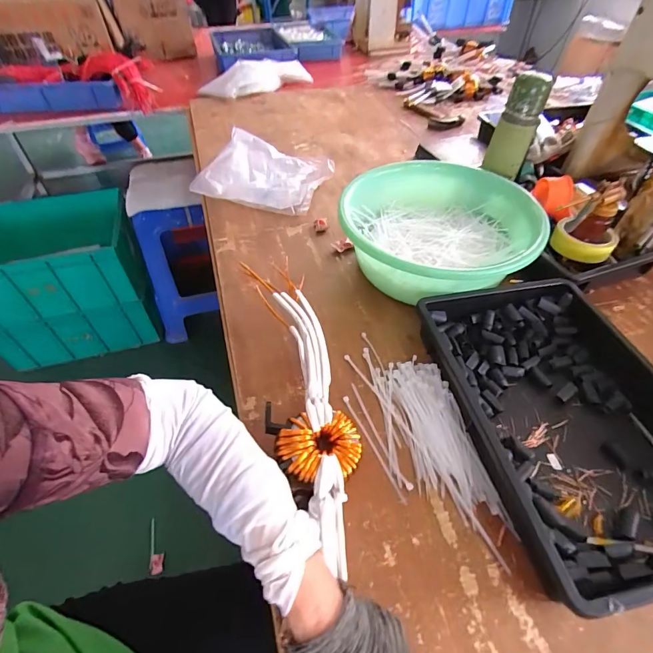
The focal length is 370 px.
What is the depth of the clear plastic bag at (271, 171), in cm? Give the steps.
Opposite edges: (204, 168), (310, 204)
Real size: about 24.5 cm
Size in the image = sqrt((310 - 204)^2 + (204 - 168)^2) = 112 px
Depth = focal length * real size / size in the image = 370 * 24.5 / 112 = 80.9 cm
